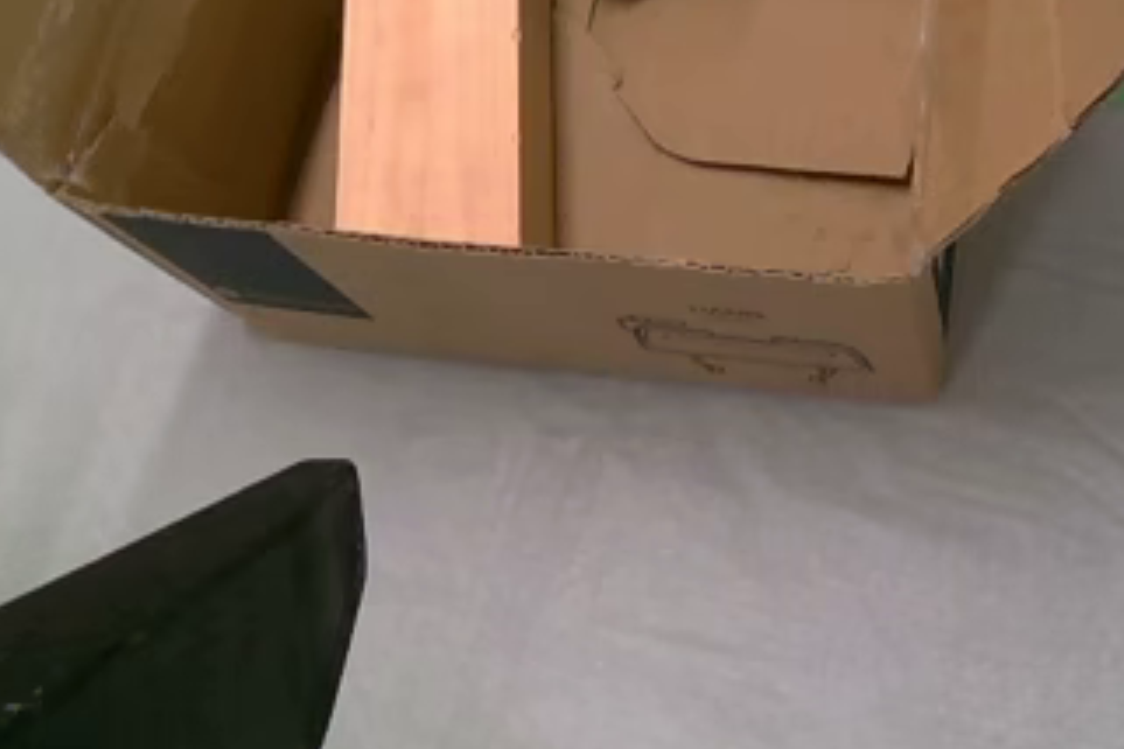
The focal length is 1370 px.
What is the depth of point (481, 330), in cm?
39.2
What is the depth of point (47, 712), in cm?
6.6
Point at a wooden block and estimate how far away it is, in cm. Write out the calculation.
Location: (446, 22)
Edge pixels: (341, 87), (551, 87)
Span in pixels = 551 − 341 = 210 px
Physical span ≈ 6.4 cm
Distance from the camera = focal length × physical span ÷ span in pixels = 1370 × 6.4 ÷ 210 = 41.8 cm
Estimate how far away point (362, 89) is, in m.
0.420
